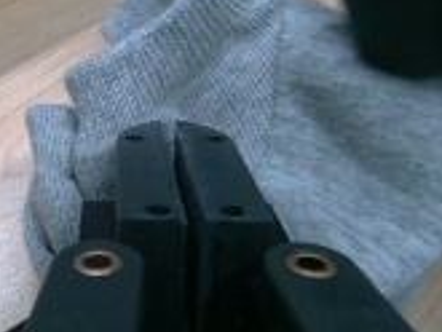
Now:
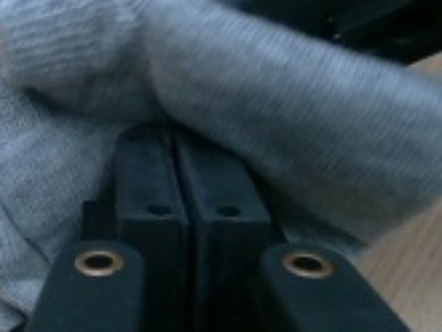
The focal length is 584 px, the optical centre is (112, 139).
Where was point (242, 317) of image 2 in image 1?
on the gripper
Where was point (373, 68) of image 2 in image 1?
moved
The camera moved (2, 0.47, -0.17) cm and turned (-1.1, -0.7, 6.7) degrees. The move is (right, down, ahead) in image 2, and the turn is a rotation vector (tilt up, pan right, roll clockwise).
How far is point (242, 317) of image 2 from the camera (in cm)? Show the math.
Match in image 1: it moves with the camera, so can't triangulate
Depth: about 6.7 cm
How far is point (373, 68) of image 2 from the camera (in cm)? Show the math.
Match in image 1: it moved, so can't triangulate
Depth: about 6.9 cm
